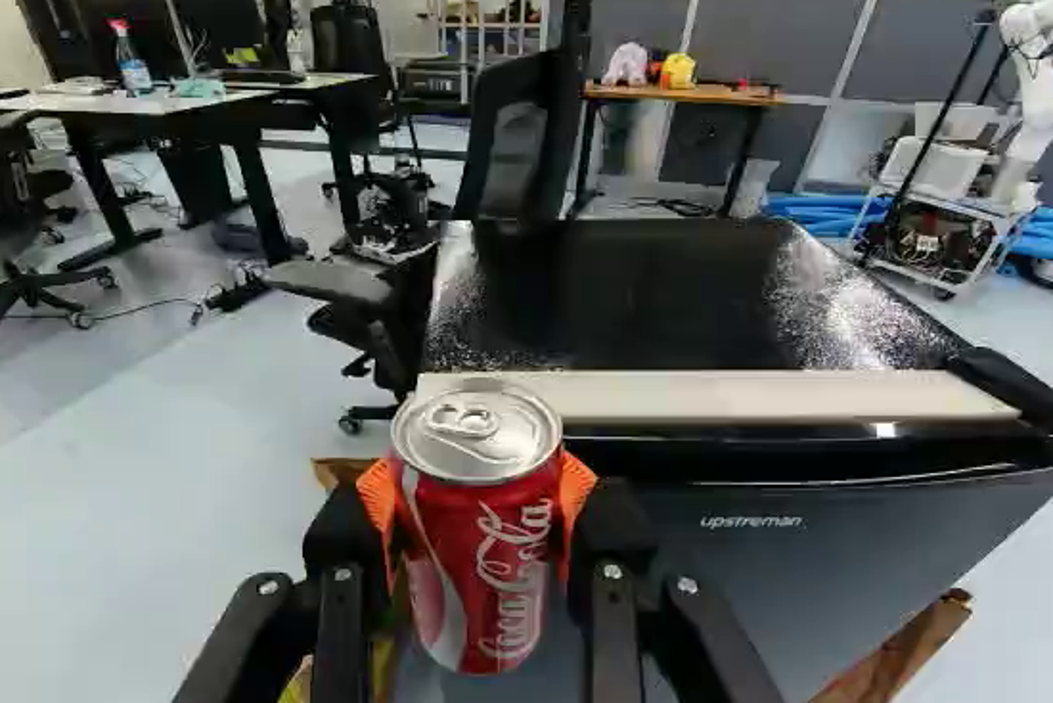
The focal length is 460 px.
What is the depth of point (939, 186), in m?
1.96
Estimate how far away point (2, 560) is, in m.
1.07
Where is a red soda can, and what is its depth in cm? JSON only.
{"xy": [479, 447], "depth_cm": 14.2}
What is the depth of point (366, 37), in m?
2.40
